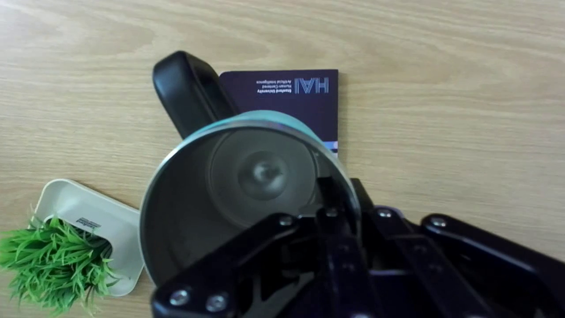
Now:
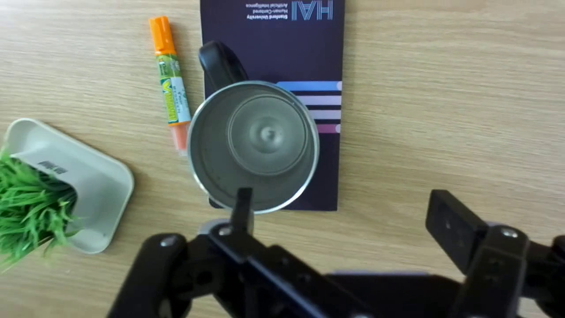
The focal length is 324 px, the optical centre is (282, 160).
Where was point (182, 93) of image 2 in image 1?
hidden
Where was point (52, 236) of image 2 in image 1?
[91, 286]
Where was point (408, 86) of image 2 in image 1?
[391, 143]
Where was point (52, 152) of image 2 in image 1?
[84, 208]
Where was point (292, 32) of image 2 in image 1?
[296, 103]
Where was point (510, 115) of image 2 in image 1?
[473, 164]
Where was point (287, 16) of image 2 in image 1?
[290, 90]
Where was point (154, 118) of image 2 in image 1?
hidden
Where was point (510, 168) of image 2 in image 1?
[476, 206]
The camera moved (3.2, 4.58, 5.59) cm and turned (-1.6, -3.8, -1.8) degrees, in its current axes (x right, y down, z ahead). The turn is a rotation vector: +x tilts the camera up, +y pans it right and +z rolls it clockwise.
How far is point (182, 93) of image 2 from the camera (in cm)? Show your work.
In image 1: hidden, so can't triangulate
Estimated depth ≈ 31.0 cm
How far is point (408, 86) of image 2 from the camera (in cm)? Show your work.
In image 1: (391, 143)
Lens distortion: small
With the camera's turn undone = (391, 143) rotated by (1.6, 3.8, 1.8) degrees = (416, 137)
Shift in y = 137 - 86 = 51 px
Pixels from centre = 137 - 160 = -23 px
Depth = (focal length × move down - pixels from centre × move ahead) / shift = (324 × 4.58 - (-23) × 5.59) / 51 = (1483.92 - (-128.57)) / 51 = 1612.49 / 51 = 31.6 cm
